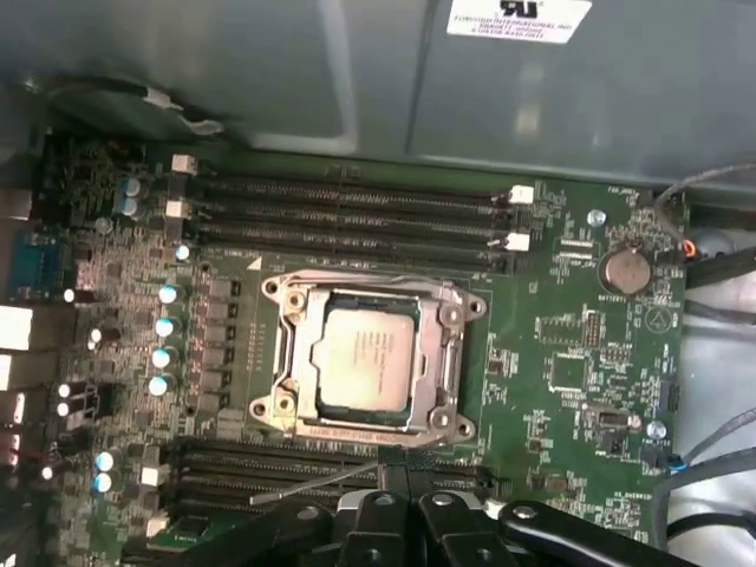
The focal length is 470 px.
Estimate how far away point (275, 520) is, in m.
0.099
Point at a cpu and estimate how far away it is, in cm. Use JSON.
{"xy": [367, 353], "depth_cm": 20.8}
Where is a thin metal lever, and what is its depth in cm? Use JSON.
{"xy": [313, 483], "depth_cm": 21.1}
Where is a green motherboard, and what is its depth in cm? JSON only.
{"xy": [567, 356], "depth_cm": 21.6}
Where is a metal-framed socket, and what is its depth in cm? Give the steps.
Pixel: (451, 356)
Opposite edges: (275, 349), (461, 367)
Apparent size = sqrt((461 - 275)^2 + (367 - 349)^2) = 187 px
Real size: about 8.5 cm
Distance from the camera = focal length * real size / apparent size = 470 * 8.5 / 187 = 21.4 cm
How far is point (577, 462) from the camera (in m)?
0.214
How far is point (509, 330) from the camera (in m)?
0.216
